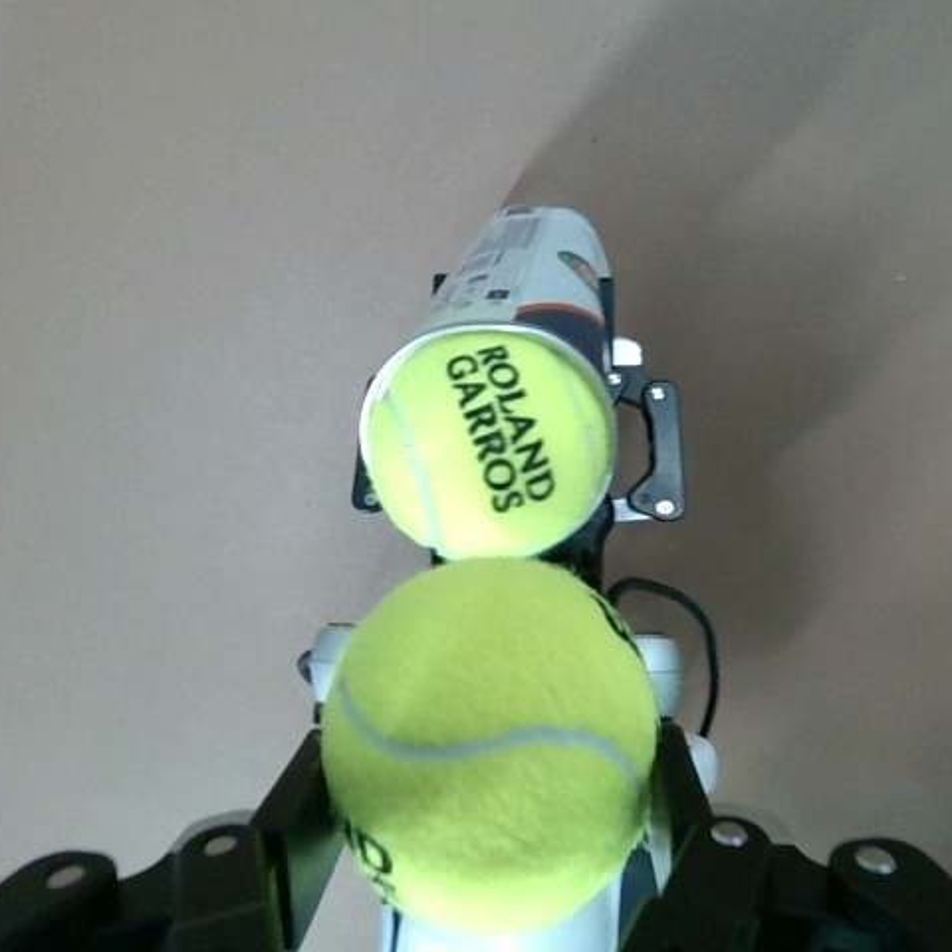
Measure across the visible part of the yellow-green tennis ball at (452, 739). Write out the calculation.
Physical size: about 5.7 cm
Edges: (322, 722), (650, 765)
Size in the image = sqrt((650 - 322)^2 + (765 - 722)^2) = 331 px
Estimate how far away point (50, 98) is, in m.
0.38
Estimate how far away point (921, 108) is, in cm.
34.5
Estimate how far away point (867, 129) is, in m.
0.35
